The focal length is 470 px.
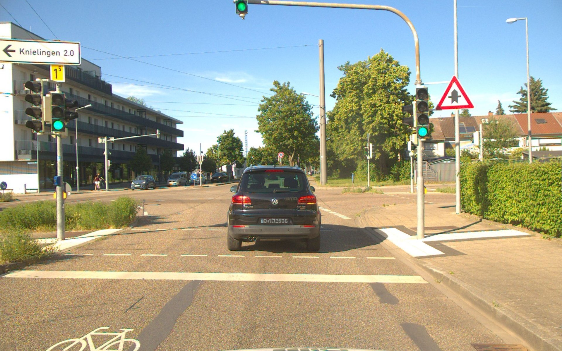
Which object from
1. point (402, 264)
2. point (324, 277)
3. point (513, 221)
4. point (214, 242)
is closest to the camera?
point (324, 277)

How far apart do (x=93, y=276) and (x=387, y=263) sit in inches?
189

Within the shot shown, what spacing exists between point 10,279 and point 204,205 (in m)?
15.3

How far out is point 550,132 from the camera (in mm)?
60502

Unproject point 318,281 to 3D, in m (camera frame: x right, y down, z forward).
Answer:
(0.47, 1.48, 6.77)

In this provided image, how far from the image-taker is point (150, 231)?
40.5 feet

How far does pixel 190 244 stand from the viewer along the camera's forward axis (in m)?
10.1

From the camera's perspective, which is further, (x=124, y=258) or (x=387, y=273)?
(x=124, y=258)

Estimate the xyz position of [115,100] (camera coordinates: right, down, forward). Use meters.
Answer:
(-25.24, -10.20, 70.25)

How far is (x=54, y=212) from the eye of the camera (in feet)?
43.4

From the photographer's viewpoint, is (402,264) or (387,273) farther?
(402,264)

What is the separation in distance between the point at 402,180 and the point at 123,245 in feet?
111

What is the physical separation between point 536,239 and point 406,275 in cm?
407

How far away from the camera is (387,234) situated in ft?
38.3

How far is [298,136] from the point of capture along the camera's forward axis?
58.1 meters

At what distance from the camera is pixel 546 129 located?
6144 cm

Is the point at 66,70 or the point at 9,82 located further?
the point at 9,82

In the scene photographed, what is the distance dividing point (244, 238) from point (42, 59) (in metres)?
6.23

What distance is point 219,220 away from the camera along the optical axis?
15.3 metres

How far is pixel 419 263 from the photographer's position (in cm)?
814

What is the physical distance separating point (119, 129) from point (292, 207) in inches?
2819

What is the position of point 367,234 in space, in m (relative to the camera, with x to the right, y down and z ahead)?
(2.06, 1.48, 11.88)

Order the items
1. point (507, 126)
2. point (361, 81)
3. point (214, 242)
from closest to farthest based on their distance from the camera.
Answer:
point (214, 242) < point (361, 81) < point (507, 126)
